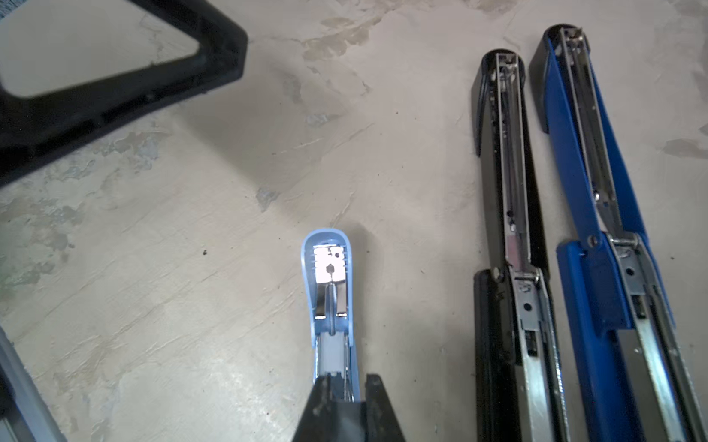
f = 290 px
### How far does the camera sit from the surface at 39,76, in metres?
0.269 m.

### I'm checking: the surface at 226,285 further than 0.13 m from the camera?
Yes.

### How far back from the lens is the surface at 297,279, in metres?
0.183 m.

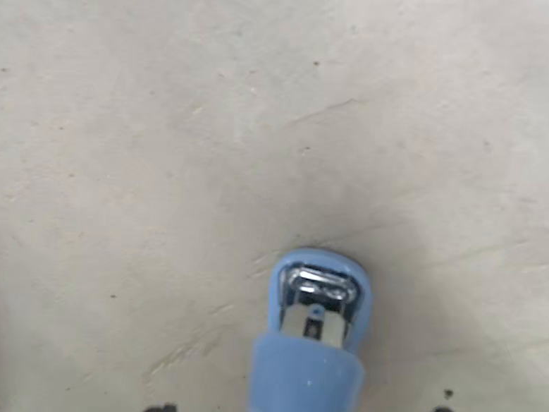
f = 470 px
### How far does the camera sit from the surface at 438,375, in metres?
0.144 m.

### I'm checking: the surface at 404,301 further than 0.23 m from the camera?
No.

### How far back from the lens is the surface at 289,74, in metres?
0.105 m.

